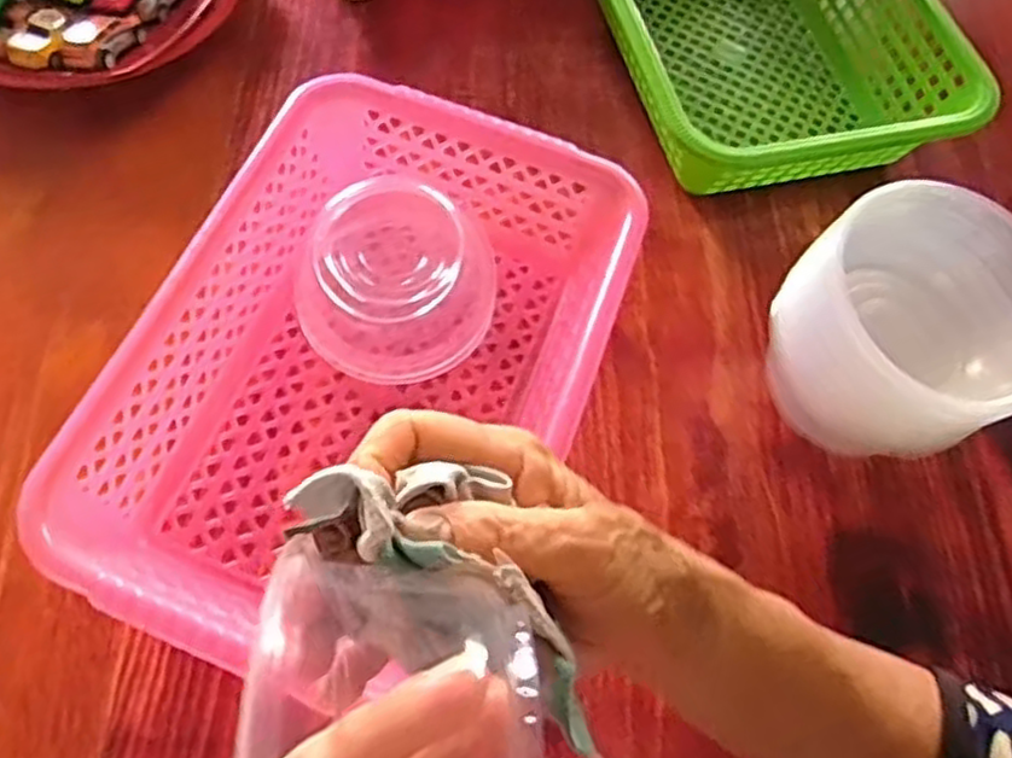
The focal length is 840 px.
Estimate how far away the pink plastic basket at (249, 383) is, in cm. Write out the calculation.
Endpoints: (534, 130), (173, 649)
Real span ≈ 33.5 cm
Span in pixels = √((534 - 173)² + (649 - 130)²) = 632 px
Distance = focal length · real span / span in pixels = 840 · 33.5 / 632 = 44.5 cm
